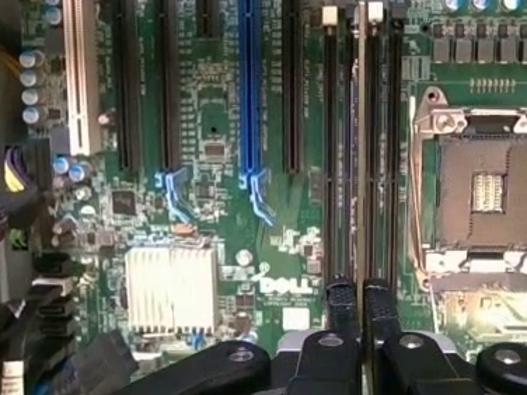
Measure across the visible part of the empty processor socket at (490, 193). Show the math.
Real span ~ 8.5 cm
Opposite edges: (490, 108), (490, 283)
Apparent span = 283 - 108 = 175 px
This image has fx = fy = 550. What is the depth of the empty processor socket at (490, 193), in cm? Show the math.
Depth = focal length * real span / apparent span = 550 * 8.5 / 175 = 26.7 cm
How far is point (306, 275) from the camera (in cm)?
28.0
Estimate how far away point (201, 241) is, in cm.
27.7
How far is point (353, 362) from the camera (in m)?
0.099
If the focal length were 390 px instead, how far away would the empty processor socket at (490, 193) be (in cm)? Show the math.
Depth = focal length * real span / apparent span = 390 * 8.5 / 175 = 18.9 cm
